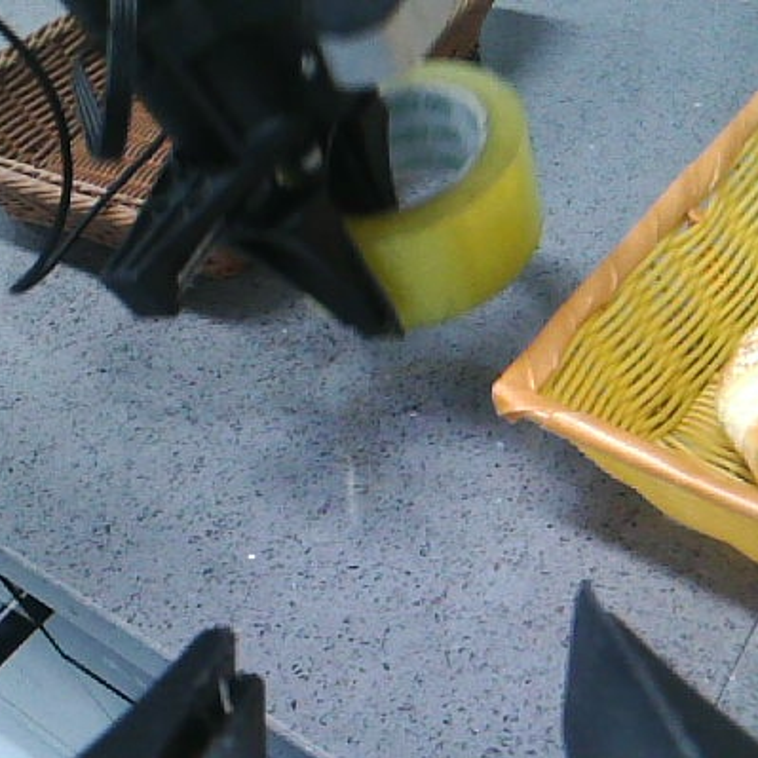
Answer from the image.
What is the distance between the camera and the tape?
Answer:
around 33.9 cm
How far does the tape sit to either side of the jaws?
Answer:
2.1 cm right
